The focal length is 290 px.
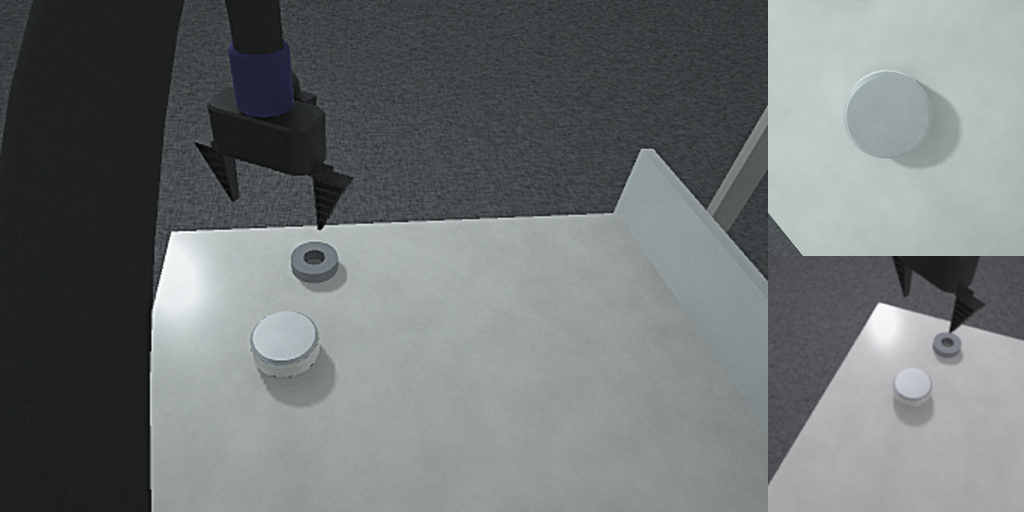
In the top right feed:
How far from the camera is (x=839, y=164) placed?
1.055 ft

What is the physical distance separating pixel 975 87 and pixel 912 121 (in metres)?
0.08

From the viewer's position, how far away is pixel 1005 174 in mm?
335

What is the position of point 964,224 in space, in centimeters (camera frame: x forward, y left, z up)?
(35.1, -8.1, -11.5)

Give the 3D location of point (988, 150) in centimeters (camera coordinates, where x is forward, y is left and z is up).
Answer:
(32.6, -10.1, -2.4)

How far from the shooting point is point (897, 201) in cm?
33.8

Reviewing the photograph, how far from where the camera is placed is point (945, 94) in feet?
1.00

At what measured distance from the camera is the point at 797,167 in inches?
12.59

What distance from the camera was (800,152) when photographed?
31.5cm

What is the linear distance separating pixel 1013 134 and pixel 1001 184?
0.06m

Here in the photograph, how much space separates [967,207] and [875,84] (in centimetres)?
18.4

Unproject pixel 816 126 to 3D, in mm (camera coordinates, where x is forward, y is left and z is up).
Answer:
(308, 85, 2)

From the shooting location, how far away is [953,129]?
31.7 cm

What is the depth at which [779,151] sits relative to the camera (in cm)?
31.4

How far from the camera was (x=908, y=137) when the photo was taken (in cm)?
28.0

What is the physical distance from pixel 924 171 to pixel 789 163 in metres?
0.15

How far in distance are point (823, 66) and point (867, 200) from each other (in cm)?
15.7
